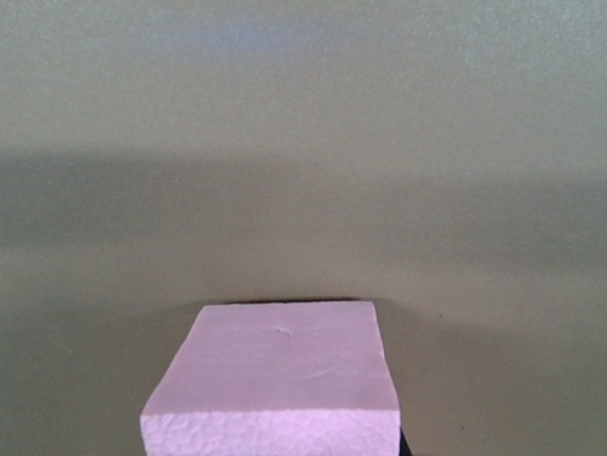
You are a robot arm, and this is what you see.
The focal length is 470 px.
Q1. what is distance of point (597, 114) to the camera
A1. Point (597, 114) sits about 5.9 inches away.

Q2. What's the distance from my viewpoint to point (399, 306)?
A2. 6.7 inches from the camera.

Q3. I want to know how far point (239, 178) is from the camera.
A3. Approximately 6.3 inches.

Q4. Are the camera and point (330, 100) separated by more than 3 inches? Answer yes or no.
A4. yes

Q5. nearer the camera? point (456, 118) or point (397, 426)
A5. I'd say point (397, 426).

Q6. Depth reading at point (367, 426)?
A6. It's roughly 4.1 inches from the lens.

